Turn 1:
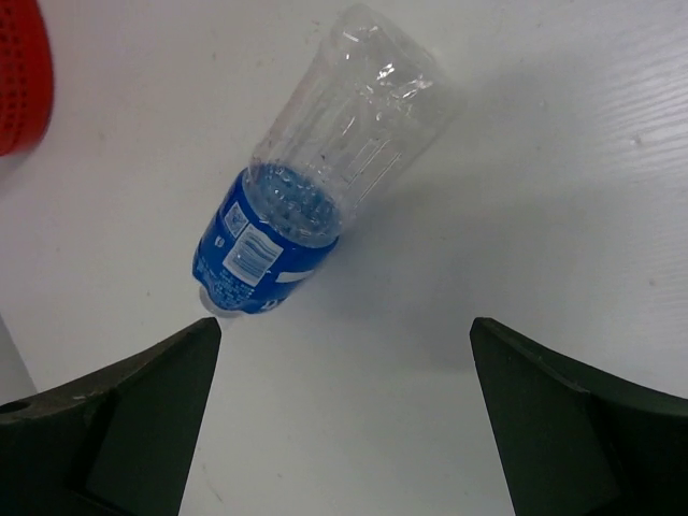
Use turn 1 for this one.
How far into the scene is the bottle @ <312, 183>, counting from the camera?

approx. 235 mm

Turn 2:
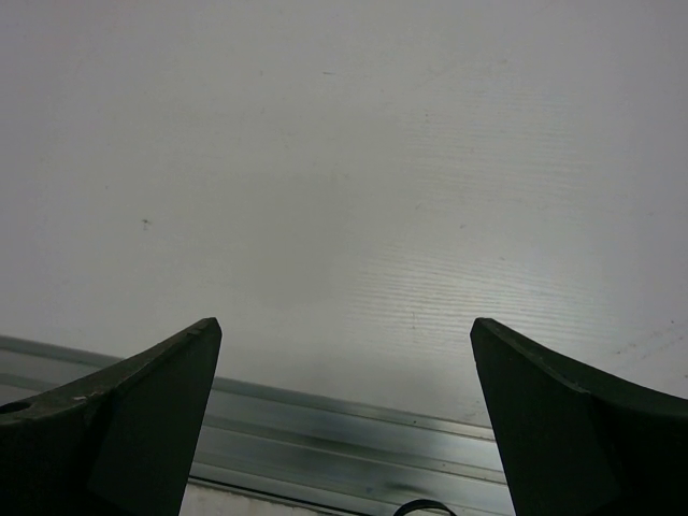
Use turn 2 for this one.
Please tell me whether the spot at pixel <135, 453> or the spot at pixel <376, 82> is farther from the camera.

the spot at pixel <376, 82>

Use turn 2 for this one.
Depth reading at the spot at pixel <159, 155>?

approx. 377 mm

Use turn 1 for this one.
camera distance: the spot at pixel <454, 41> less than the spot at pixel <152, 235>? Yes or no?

yes

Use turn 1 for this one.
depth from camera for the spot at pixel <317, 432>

approx. 316 mm

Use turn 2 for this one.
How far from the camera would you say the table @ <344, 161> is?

approx. 355 mm

